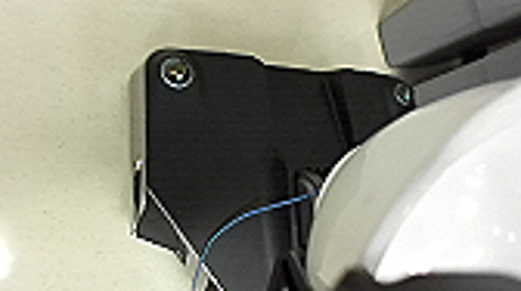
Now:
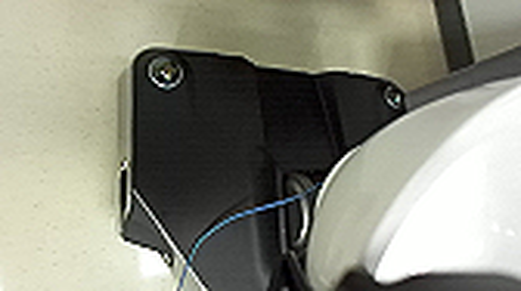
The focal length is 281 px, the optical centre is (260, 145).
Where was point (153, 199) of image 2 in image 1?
[168, 199]
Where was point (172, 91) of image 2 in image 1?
[183, 91]
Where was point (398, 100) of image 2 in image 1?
[407, 97]
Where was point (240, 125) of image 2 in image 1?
[250, 124]
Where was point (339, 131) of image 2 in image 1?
[348, 128]
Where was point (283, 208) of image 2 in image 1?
[295, 206]
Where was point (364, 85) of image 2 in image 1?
[372, 82]
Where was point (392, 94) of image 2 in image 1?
[401, 91]
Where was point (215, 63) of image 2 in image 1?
[225, 63]
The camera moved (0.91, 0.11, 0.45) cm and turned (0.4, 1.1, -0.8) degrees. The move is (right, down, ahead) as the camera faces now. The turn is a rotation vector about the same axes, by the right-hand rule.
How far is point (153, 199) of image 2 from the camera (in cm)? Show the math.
Same point in image 1: (168, 199)
Lens distortion: small
Without the rotation = (168, 199) rotated by (-0.4, -1.1, 0.8) degrees = (161, 200)
Disparity in x = 161 − 153 = 8 px, too small to triangulate
Depth by eye ≈ 41.7 cm
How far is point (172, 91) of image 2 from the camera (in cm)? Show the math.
Same point in image 1: (183, 91)
Lens distortion: small
Without the rotation = (183, 91) rotated by (-0.4, -1.1, 0.8) degrees = (178, 92)
Disparity in x = 178 − 172 = 6 px, too small to triangulate
Depth by eye ≈ 47.4 cm
